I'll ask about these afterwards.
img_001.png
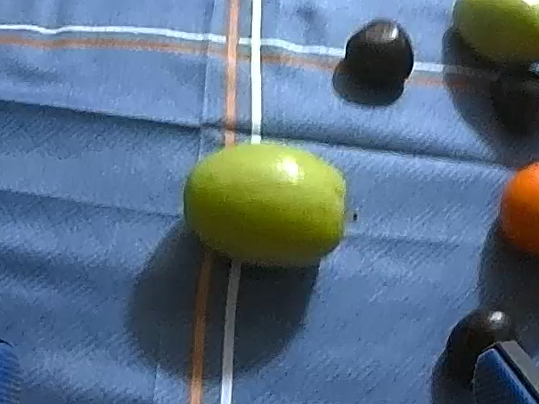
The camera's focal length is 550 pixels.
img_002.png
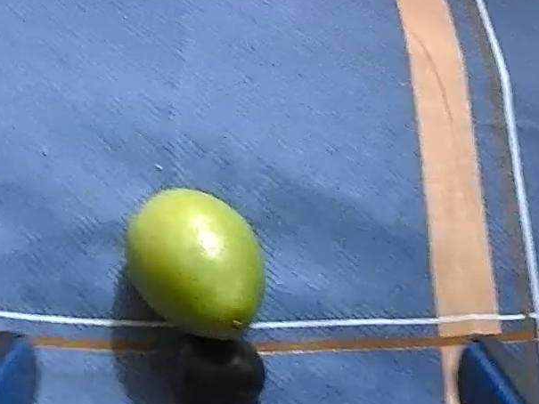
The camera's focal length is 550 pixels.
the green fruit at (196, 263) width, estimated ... 4.5 centimetres
